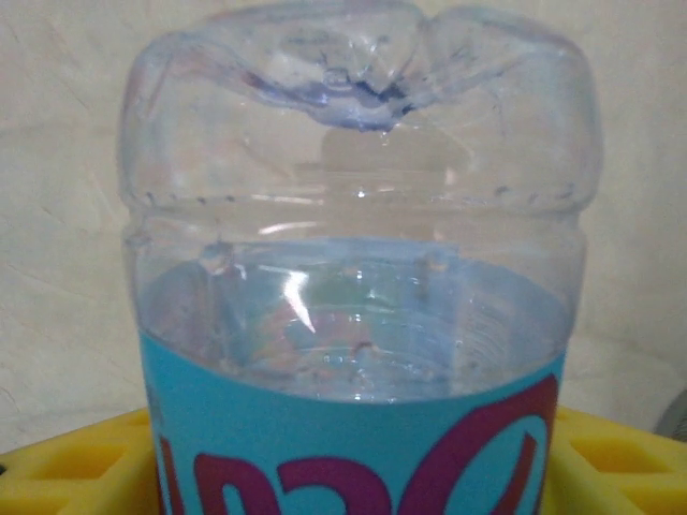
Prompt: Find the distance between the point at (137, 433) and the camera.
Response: 0.072 metres

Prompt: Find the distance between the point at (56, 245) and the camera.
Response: 0.344 metres

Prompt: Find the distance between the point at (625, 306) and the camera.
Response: 0.296 metres

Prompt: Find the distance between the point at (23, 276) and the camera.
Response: 0.341 metres

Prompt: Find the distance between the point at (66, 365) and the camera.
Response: 0.321 metres

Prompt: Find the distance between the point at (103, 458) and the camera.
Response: 0.070 metres

